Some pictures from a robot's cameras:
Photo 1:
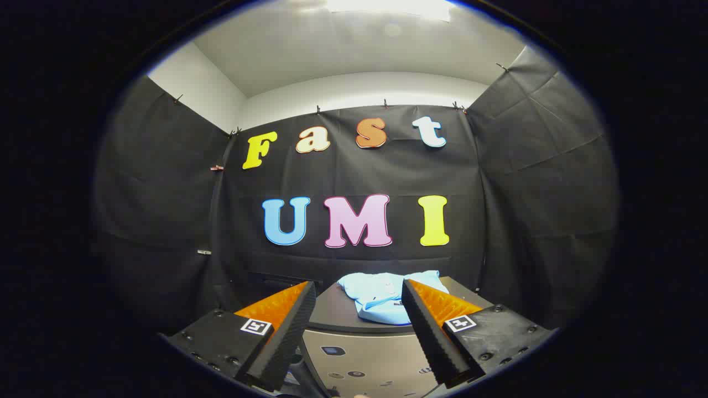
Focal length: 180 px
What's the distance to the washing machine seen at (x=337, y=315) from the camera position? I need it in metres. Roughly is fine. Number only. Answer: 0.31
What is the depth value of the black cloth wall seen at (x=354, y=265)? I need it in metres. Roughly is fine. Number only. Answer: 0.89
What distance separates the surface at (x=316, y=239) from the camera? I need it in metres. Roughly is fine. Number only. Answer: 0.95
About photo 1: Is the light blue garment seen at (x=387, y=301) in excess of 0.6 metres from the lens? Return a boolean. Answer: false
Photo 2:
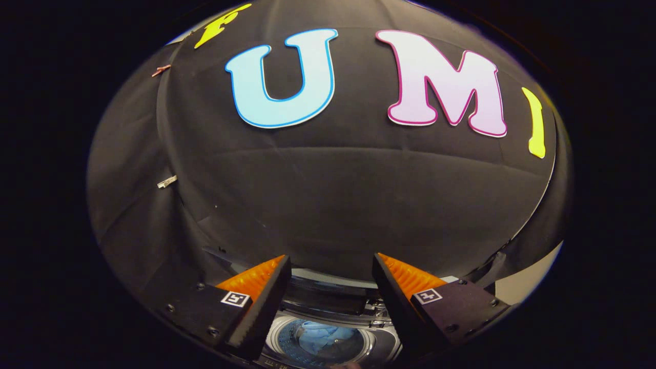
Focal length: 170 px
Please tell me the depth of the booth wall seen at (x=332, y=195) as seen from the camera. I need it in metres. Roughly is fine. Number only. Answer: 0.47
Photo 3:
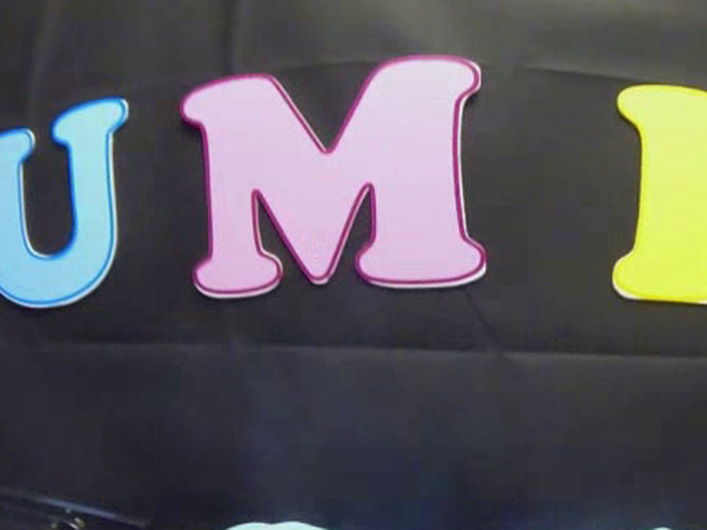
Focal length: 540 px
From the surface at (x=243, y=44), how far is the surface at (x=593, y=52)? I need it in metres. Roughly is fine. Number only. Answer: 0.41
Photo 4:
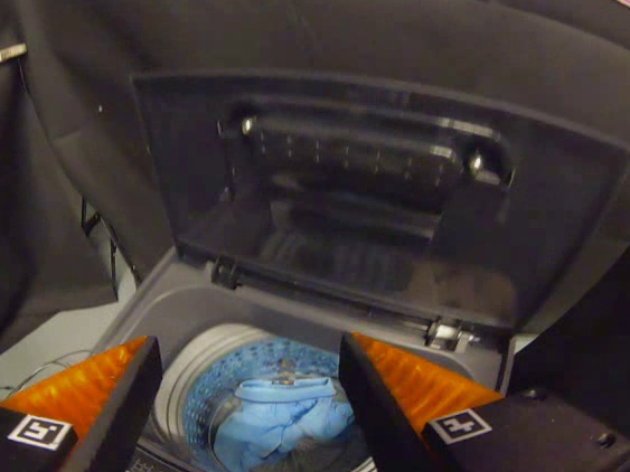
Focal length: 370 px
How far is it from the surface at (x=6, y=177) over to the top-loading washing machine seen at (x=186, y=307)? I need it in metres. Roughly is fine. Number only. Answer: 0.72
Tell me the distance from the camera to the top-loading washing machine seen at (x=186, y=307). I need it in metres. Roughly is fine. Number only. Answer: 0.37
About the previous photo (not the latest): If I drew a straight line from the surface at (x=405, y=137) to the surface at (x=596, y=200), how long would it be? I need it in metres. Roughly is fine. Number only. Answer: 0.22
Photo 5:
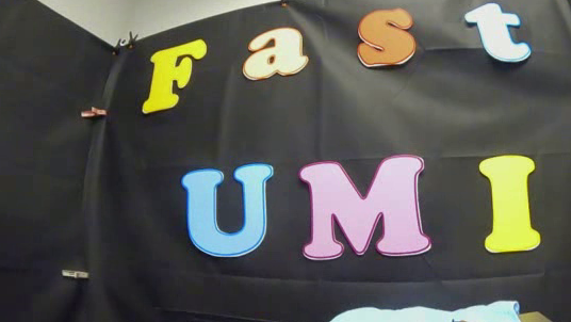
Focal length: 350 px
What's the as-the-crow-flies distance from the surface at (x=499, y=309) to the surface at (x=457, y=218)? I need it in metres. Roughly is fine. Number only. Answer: 0.46
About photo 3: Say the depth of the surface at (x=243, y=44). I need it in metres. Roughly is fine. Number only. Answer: 0.63
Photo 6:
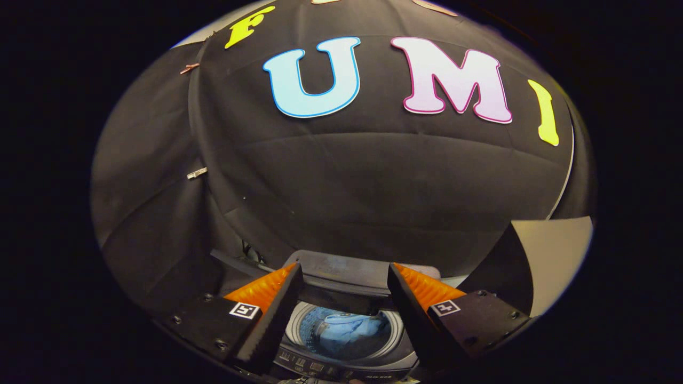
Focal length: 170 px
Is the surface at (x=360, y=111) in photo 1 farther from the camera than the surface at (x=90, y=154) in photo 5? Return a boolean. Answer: false
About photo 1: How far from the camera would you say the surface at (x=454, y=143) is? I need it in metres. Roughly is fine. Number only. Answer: 0.95
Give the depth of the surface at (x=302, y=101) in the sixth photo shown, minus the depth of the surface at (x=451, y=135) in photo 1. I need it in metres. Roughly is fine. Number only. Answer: -0.52
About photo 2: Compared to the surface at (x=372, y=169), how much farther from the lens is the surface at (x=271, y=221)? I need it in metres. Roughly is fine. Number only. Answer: 0.19
